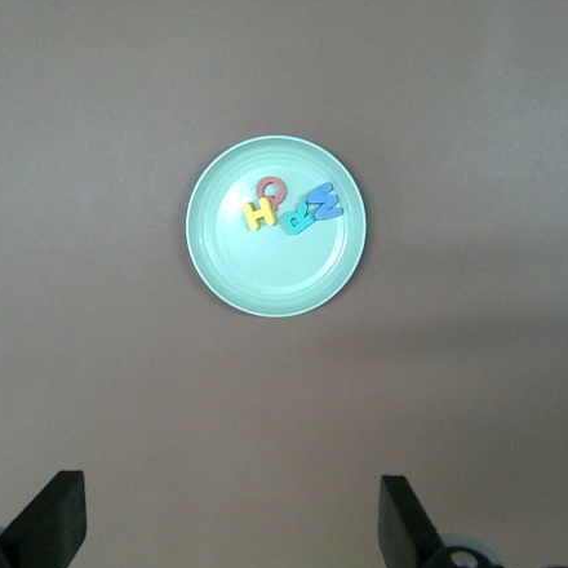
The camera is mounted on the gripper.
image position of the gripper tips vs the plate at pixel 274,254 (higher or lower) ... Lower
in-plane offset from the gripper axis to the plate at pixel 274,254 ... Right 2.1 cm, up 9.1 cm
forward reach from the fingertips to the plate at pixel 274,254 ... 42.6 cm
